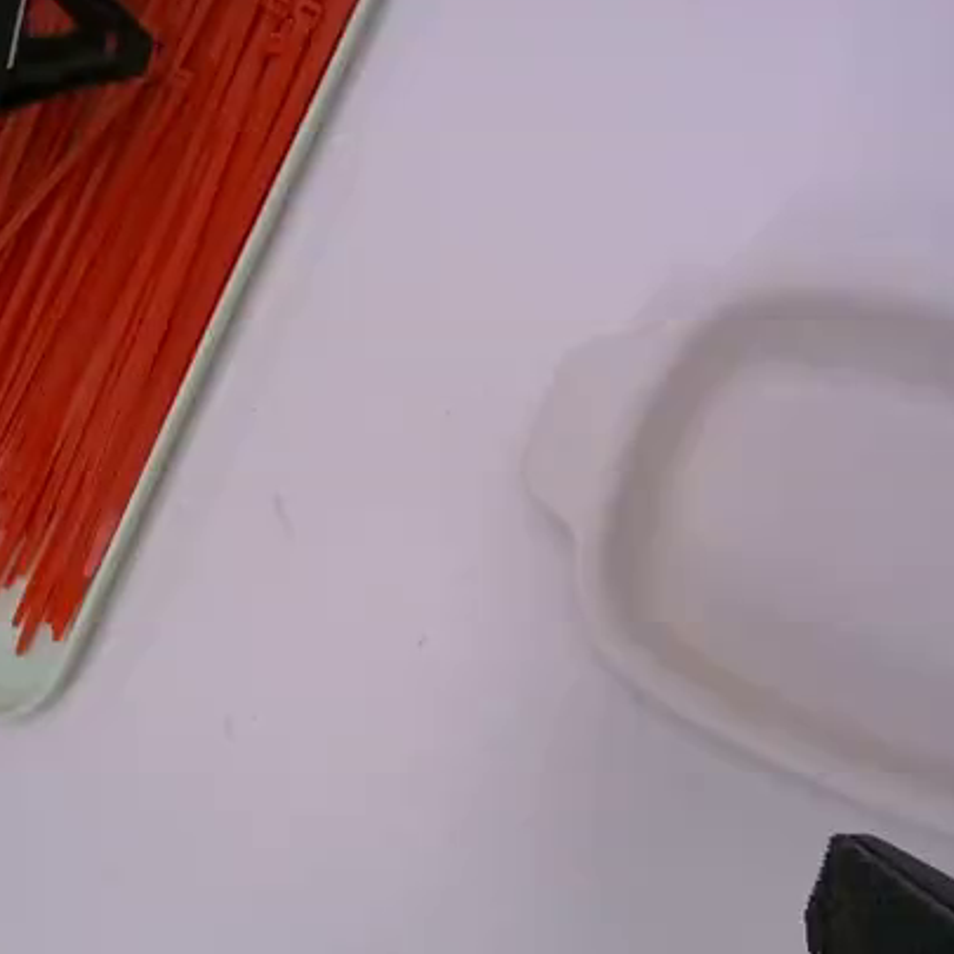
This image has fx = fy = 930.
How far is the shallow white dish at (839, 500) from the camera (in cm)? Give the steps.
True size ≈ 14.7 cm
Edges: (822, 290), (822, 780)
Size in the image = 780 − 290 = 490 px
Depth = focal length × true size / size in the image = 930 × 14.7 / 490 = 27.9 cm
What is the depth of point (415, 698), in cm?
32.8
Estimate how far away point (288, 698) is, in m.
0.340
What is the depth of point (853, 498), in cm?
29.9
